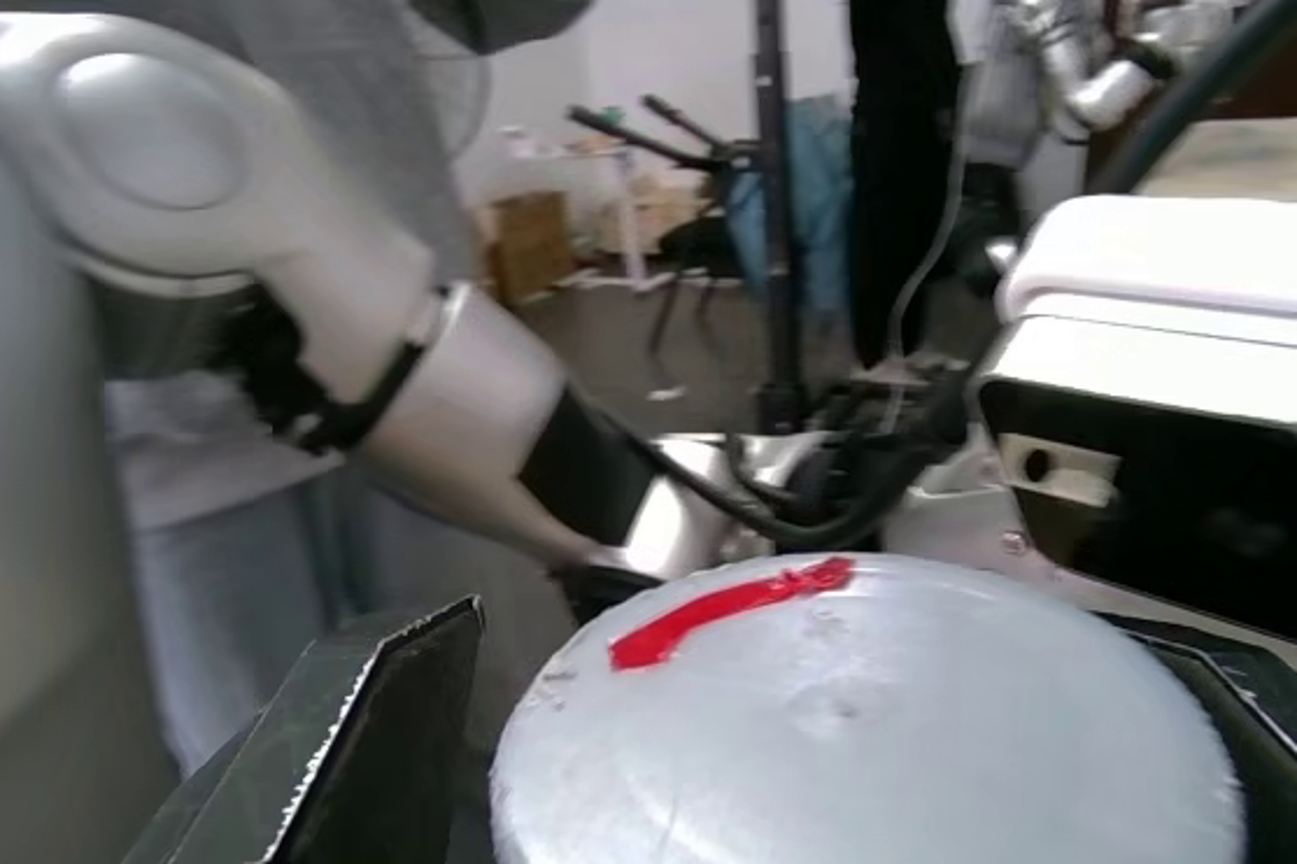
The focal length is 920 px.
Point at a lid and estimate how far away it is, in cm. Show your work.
Position in the image: (888, 804)
Endpoints: (490, 774), (1245, 825)
Span in the image = sqrt((1245 - 490)^2 + (825 - 774)^2) = 757 px
Real span ≈ 5.5 cm
Distance from the camera = focal length * real span / span in the image = 920 * 5.5 / 757 = 6.7 cm
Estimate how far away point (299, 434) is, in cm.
26.3
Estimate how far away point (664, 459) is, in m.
0.32
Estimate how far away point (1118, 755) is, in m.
0.07
